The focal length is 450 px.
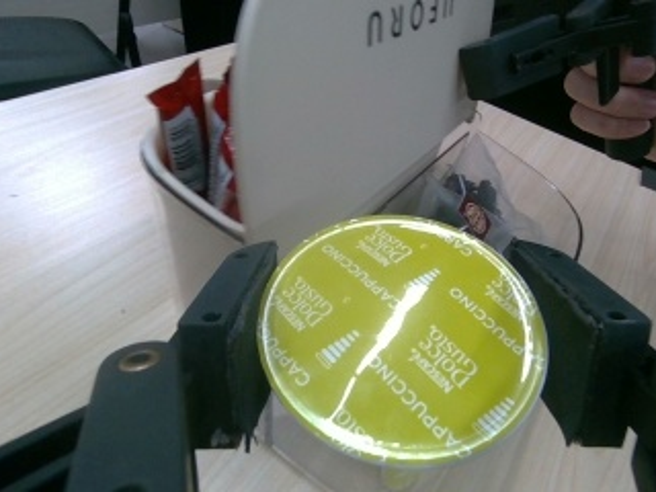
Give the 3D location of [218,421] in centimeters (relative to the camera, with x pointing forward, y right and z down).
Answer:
(7.1, -1.7, 2.8)

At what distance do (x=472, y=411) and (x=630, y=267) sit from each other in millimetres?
363

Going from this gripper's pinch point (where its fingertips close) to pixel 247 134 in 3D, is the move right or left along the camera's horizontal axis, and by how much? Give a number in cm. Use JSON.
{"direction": "left", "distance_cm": 3.4}

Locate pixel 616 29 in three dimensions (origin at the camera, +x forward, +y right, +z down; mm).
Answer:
(165, 112, -84)

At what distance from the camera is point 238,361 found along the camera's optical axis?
71 mm

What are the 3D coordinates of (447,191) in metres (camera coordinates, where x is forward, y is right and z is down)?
(0.216, 0.059, -0.027)

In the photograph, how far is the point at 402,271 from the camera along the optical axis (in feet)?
0.265

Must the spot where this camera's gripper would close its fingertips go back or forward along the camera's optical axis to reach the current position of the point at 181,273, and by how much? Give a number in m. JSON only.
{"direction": "forward", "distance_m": 0.069}

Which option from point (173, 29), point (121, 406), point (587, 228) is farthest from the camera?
point (173, 29)

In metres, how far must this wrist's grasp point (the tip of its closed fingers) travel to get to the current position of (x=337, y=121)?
0.050

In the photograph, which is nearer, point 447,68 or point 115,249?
point 447,68

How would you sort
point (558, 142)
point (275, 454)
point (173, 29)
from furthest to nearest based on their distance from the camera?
point (173, 29), point (558, 142), point (275, 454)

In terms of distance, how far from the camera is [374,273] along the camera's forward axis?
8.1 centimetres

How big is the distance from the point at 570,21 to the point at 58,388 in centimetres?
29.4

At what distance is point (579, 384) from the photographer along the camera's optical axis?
2.73 inches

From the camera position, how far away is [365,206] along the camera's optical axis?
168 mm

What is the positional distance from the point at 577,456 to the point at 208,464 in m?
0.196

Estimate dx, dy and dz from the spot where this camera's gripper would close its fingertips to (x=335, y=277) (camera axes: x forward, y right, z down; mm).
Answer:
(-32, -14, -2)

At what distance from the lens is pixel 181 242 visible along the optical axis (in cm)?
16.3

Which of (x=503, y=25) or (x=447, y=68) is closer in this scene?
(x=447, y=68)

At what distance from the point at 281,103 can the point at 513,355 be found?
3.07 inches

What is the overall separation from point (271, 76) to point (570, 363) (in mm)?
86

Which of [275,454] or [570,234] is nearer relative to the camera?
[570,234]

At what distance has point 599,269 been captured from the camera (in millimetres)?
345

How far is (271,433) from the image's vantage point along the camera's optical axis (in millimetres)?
229

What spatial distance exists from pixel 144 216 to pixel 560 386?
12.39 inches

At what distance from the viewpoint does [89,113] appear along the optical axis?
422 mm
